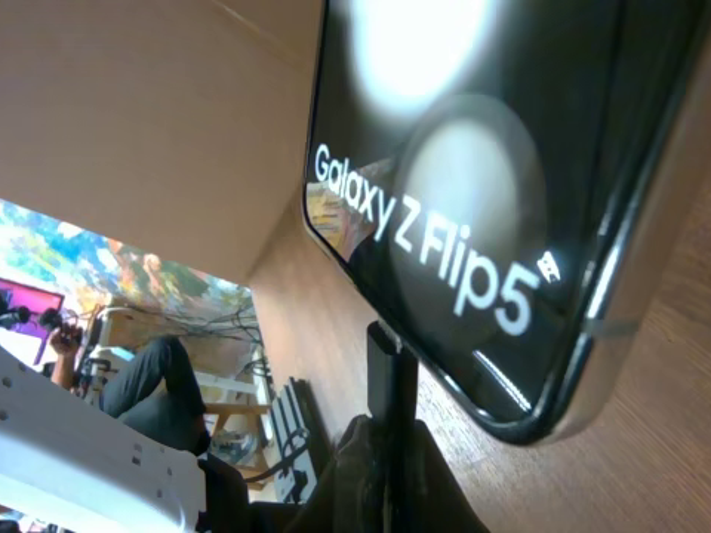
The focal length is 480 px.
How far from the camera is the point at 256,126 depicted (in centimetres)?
78.5

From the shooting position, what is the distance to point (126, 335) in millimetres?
2308

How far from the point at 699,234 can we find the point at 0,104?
81.7 centimetres

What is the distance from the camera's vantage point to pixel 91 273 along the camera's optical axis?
234.5cm

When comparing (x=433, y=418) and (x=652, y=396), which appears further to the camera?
(x=433, y=418)

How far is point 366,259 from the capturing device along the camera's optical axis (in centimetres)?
7.2

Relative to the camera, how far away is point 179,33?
69.3 cm

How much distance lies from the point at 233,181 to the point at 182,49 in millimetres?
207

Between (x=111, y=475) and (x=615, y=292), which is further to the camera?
(x=111, y=475)

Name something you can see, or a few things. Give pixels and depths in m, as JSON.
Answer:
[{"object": "connector", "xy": [393, 369], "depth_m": 0.084}, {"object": "phone", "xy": [504, 163], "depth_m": 0.047}]

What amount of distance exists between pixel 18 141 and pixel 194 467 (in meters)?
0.583

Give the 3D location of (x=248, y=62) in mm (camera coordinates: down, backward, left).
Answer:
(-306, -735, 160)

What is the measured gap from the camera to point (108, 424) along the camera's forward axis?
0.320 meters

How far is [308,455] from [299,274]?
11.70 inches

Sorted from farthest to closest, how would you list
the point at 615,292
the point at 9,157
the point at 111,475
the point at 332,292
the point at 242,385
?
the point at 242,385 > the point at 9,157 > the point at 332,292 > the point at 111,475 > the point at 615,292

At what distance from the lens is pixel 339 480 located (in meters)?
0.068

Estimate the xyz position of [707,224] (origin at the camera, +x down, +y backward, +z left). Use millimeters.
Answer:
(-25, -268, -210)

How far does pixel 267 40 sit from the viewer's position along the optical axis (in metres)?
0.729
